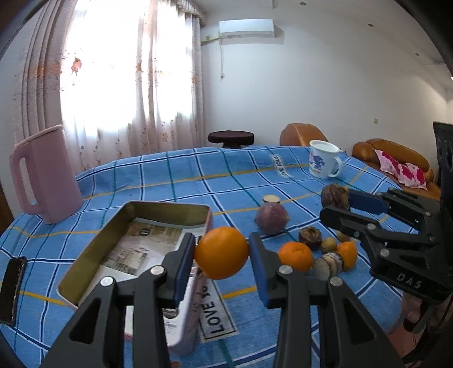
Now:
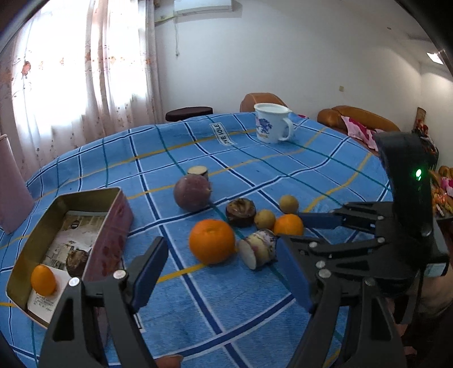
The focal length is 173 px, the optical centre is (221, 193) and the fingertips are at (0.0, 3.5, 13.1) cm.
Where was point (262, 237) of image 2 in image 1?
[334, 256]
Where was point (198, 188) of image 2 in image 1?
[281, 215]
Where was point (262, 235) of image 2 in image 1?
[333, 255]
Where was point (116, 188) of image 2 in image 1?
[202, 206]
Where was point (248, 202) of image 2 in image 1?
[317, 230]
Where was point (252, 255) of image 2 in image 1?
[326, 270]
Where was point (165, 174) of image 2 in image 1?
[235, 198]
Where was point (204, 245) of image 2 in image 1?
[294, 261]
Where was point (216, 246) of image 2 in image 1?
[303, 262]
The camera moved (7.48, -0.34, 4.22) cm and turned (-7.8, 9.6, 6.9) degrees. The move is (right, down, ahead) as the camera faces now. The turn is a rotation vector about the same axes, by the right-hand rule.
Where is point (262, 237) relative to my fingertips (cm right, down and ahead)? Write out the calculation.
Match in image 1: (334, 256)
Lens distortion: too large to triangulate
Depth ≈ 15.5 cm
Right of the camera ≈ 3.9 cm
Down from the camera ≈ 4.0 cm
Offset = (right, down, depth) - fingertips = (3.9, 4.0, 15.5) - (0.0, 3.5, 13.1) = (3.9, 0.5, 2.4) cm
Would closing now pinch that exact spot? no
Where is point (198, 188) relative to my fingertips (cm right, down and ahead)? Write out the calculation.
Match in image 1: (281, 215)
Lens distortion: small
Corrected for the turn = (281, 215) rotated by (7.8, -9.6, -6.9) degrees = (251, 186)
Disparity in x = 251 - 198 = 53 px
Pixels from centre = 251 - 221 = 30 px
Depth = (focal length × move right - pixels from centre × move ahead) / disparity = (173 × 7.48 - 30 × 4.22) / 53 = (1294.04 - 126.6) / 53 = 1167.44 / 53 = 22.0 cm
Right of the camera = (x - centre x) × depth / focal length = (198 - 221) × 22.0 / 173 = -2.9 cm
Down from the camera = (y - centre y) × depth / focal length = (188 - 193) × 22.0 / 173 = -0.6 cm
Offset = (right, down, depth) - fingertips = (-2.9, -0.6, 22.0) - (0.0, 3.5, 13.1) = (-2.9, -4.1, 8.9) cm
Would closing now pinch that exact spot? no
